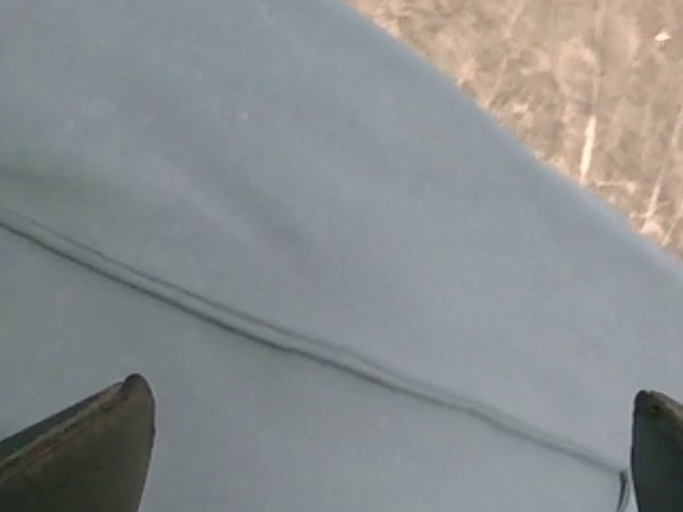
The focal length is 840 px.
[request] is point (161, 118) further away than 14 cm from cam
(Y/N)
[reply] Y
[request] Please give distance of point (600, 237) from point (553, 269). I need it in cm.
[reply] Roughly 4.2 cm in a straight line.
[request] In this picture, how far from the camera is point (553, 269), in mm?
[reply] Roughly 381 mm from the viewpoint.
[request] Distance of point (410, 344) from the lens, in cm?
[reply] Close to 32.4 cm.
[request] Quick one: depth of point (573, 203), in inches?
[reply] Its depth is about 15.5 in.
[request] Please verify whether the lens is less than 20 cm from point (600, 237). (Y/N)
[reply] N
